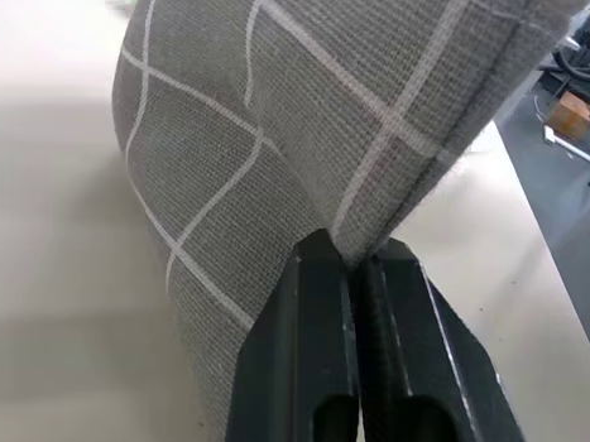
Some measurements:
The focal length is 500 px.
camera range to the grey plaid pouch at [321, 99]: 8.4 cm
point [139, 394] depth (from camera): 12.6 cm
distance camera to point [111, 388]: 12.5 cm
